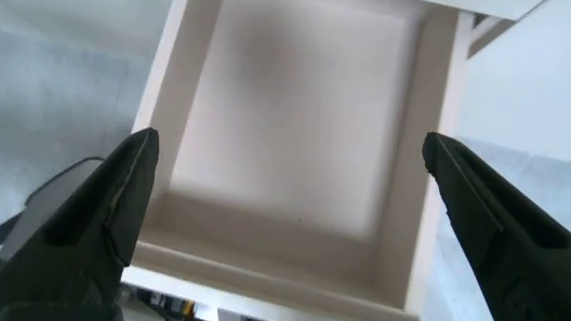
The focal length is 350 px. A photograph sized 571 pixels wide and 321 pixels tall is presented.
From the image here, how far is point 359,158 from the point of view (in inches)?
20.42

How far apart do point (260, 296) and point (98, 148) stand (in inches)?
27.78

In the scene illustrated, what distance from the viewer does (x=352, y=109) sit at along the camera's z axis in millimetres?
523

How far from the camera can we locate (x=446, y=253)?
907 millimetres

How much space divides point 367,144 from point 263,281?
0.255 metres

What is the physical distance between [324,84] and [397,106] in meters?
0.111

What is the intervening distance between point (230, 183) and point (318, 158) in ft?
0.436

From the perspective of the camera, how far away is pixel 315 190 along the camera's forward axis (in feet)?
1.690

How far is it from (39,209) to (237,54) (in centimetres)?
47.7

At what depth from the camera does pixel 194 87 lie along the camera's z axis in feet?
1.651

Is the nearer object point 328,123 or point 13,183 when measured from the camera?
point 328,123

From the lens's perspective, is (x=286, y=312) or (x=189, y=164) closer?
(x=286, y=312)

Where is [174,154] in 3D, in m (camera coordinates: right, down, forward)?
(-0.159, -0.009, 0.499)

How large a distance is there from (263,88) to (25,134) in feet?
2.423

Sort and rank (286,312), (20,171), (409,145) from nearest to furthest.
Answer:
(286,312)
(409,145)
(20,171)

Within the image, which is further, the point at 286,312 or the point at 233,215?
the point at 233,215

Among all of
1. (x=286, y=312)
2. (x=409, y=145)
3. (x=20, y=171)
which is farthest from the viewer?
(x=20, y=171)

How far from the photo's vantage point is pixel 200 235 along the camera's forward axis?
504 mm

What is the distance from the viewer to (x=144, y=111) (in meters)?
0.373

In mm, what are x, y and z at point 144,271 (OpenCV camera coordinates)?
(-136, 107, 337)

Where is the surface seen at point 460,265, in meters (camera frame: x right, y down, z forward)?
(0.436, 0.262, 0.909)

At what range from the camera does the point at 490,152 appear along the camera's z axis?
0.890m

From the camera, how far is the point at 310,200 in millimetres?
515
